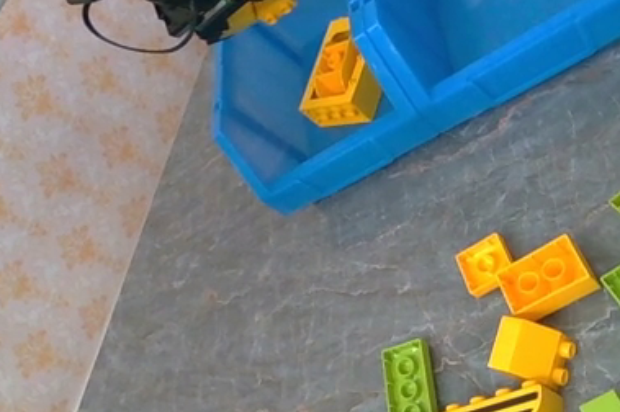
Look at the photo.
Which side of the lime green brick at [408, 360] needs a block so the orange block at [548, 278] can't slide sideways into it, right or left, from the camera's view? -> Right.
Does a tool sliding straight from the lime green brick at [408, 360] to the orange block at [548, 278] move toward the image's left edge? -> No.
